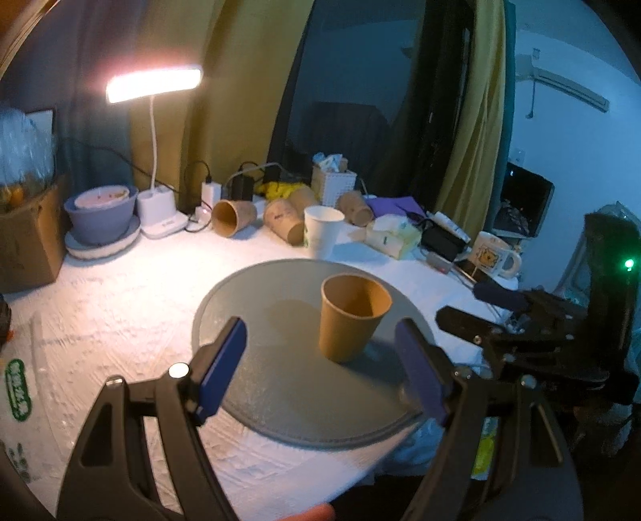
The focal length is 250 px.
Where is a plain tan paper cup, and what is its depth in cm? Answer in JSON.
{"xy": [355, 304], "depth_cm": 27.1}
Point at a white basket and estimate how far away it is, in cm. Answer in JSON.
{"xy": [328, 187], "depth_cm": 62.2}
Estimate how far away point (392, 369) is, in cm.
25.0
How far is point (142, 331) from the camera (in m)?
0.222
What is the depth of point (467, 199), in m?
1.027
